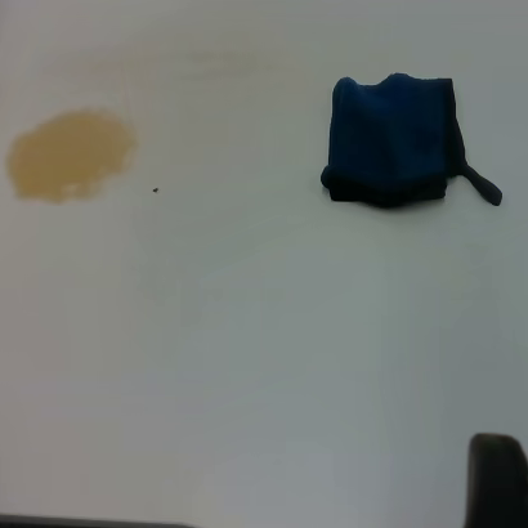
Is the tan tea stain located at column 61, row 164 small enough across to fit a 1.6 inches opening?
no

